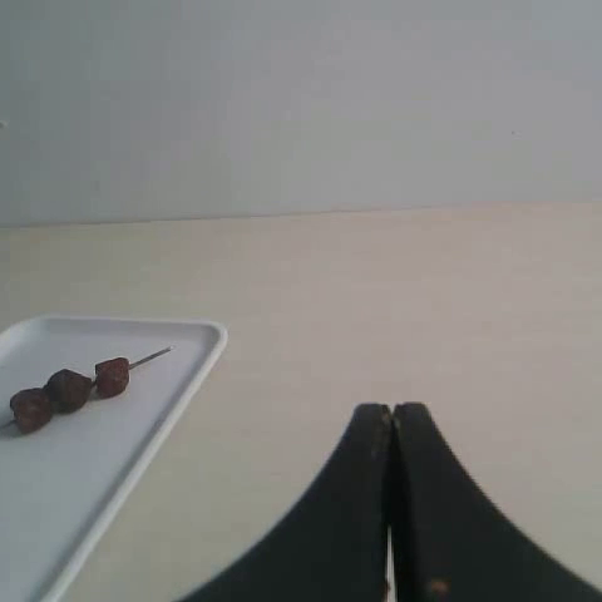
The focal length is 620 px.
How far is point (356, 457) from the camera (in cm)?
9.4
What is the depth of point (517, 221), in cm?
62.6
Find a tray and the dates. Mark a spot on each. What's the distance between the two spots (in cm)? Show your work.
Tray: pixel (179, 390), depth: about 43.7 cm
Dates: pixel (67, 390), depth: about 40.9 cm
Offset across the image: about 6.4 cm
Depth offset = 43.7 - 40.9 = 2.8 cm
Total distance = sqrt(offset across the image^2 + depth offset^2) = sqrt(6.4^2 + 2.8^2) = 7.0 cm
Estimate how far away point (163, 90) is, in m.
0.62
